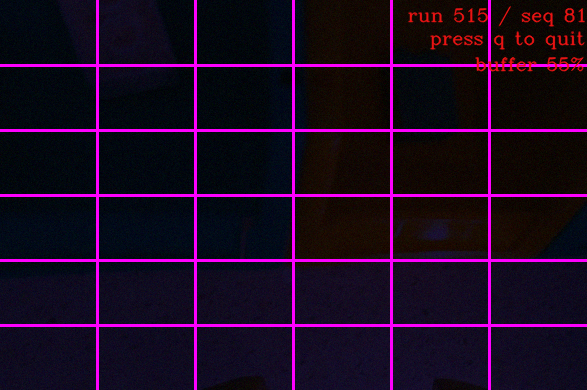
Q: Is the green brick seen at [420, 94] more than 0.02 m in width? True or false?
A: true
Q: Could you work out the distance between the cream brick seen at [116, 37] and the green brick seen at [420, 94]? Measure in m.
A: 0.127 m
